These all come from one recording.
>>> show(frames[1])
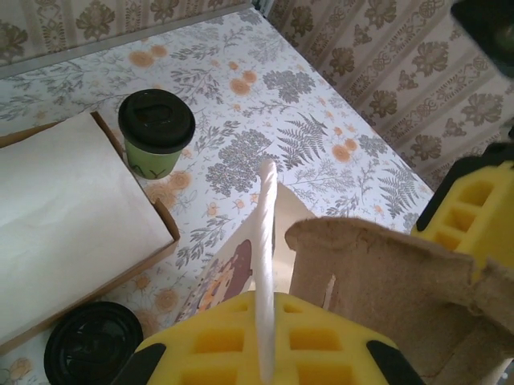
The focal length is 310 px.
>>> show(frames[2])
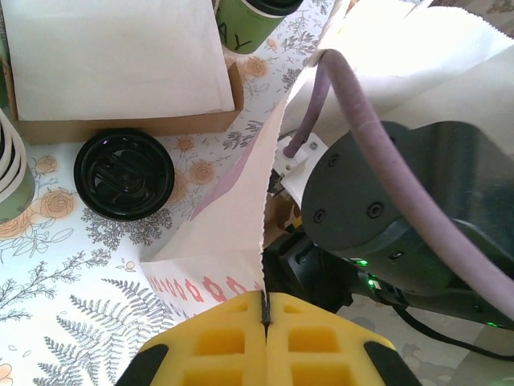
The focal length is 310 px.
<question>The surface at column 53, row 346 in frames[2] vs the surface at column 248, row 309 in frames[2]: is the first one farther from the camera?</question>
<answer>yes</answer>
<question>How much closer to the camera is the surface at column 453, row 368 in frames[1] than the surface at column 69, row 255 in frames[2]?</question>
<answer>20.2 centimeters</answer>
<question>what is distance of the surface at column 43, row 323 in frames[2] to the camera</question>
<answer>27.5 centimeters</answer>
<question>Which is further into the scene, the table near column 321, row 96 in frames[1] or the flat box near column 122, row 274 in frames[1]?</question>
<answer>the table</answer>
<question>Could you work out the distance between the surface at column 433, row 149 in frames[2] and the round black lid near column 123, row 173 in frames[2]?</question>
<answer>28.6 centimeters</answer>
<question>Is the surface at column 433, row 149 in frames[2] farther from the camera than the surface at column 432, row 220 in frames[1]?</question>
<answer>no</answer>
